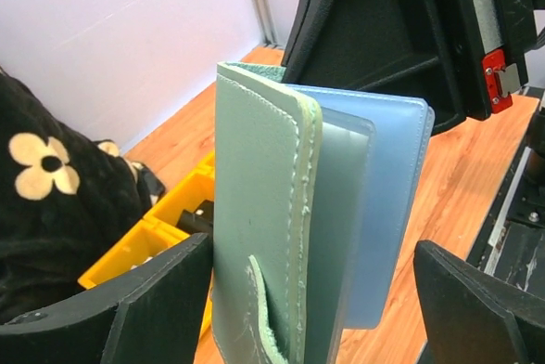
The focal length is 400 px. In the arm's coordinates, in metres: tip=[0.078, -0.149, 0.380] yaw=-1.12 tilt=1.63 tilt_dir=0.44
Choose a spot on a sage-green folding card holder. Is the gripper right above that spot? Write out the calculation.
Sage-green folding card holder: at (269, 116)
Spot straight below the gripper: (313, 244)
Gap right in the image ≈ 0.005 m (as if seen from straight overhead; perspective puts the point's pixel left of the landing spot)
Gap up in the image ≈ -0.019 m (as if seen from straight overhead; perspective puts the point's pixel above the landing spot)
Image right, in the arm's axes = (cos(yaw), sin(yaw)) = (cos(-1.12), sin(-1.12)) = (0.436, -0.900)
Image up, in the arm's axes = (-sin(yaw), cos(yaw)) = (0.900, 0.436)
Move = gap right × image right + gap up × image up = 0.005 × (0.436, -0.900) + (-0.019) × (0.900, 0.436) = (-0.015, -0.013) m
Goal = tip + move = (0.078, -0.149) + (-0.015, -0.013) = (0.063, -0.162) m
Distance to move = √((-0.015)² + (-0.013)²) = 0.01985 m
Lined up (within 0.02 m)? 0.01985 < 0.02, so yes
